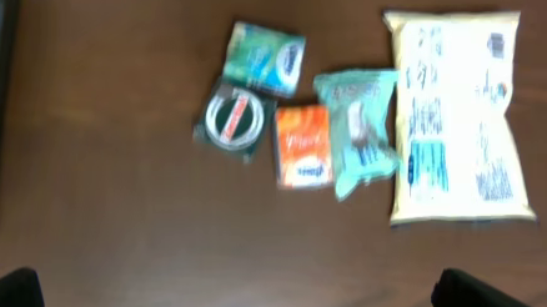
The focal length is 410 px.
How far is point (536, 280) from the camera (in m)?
0.412
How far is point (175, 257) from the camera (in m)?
0.403
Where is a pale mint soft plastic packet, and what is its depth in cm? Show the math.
Position in the image: (354, 91)
Edge pixels: (353, 70), (375, 179)
Size in the image = sqrt((375 - 353)^2 + (179 - 70)^2) = 111 px
Real size: about 10.9 cm
Depth = focal length * real size / size in the image = 410 * 10.9 / 111 = 40.3 cm
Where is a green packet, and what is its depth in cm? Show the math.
Position in the image: (265, 50)
Edge pixels: (228, 51), (300, 68)
Size in the image = sqrt((300 - 228)^2 + (68 - 51)^2) = 74 px
Real size: about 7.2 cm
Depth = focal length * real size / size in the image = 410 * 7.2 / 74 = 39.9 cm
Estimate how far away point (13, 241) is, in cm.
39.9
